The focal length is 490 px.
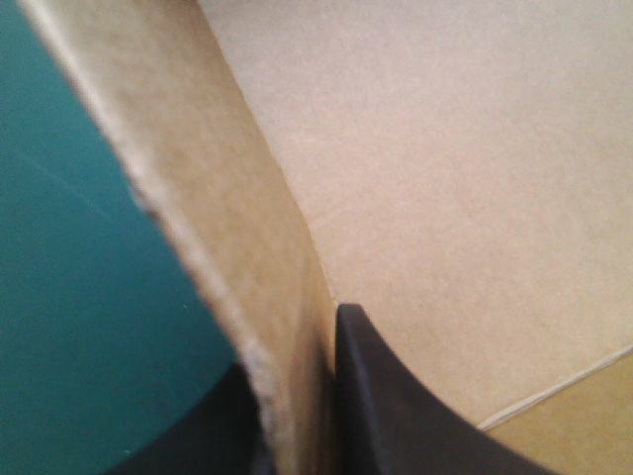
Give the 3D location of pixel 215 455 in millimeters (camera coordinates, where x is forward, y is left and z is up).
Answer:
(62, 12, -30)

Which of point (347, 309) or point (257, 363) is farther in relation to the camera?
point (347, 309)

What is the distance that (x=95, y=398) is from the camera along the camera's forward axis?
235 mm

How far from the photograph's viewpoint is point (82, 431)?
23.5 centimetres

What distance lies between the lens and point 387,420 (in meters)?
0.071

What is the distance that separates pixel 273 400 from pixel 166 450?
0.017 metres

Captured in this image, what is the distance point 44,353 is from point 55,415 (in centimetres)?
3.0

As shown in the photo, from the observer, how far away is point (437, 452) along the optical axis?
6.2 centimetres

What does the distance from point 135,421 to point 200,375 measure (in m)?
0.038

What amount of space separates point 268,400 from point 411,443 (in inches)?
0.87

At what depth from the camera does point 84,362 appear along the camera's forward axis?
236 mm

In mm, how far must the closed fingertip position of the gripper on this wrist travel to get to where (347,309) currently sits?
13

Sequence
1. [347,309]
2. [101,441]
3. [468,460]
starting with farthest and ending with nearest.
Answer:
[101,441] > [347,309] > [468,460]

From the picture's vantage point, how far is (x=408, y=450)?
6.2 centimetres

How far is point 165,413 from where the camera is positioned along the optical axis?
0.234 metres

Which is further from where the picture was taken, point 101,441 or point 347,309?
point 101,441

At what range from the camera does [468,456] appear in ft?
0.198

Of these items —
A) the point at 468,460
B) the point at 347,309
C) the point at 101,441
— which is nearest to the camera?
the point at 468,460

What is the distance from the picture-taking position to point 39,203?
237 millimetres

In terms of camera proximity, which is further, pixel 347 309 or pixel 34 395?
pixel 34 395

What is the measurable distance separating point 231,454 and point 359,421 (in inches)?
0.90

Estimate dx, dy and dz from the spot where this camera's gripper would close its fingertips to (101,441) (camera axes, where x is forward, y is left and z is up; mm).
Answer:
(115, 102, -77)

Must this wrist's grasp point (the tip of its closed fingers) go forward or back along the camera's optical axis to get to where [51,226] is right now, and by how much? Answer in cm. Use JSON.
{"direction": "forward", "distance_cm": 11.7}

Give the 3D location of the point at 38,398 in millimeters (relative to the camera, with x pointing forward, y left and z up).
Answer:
(235, 131, -88)

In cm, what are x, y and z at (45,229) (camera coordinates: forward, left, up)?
(23.7, 12.8, -0.8)
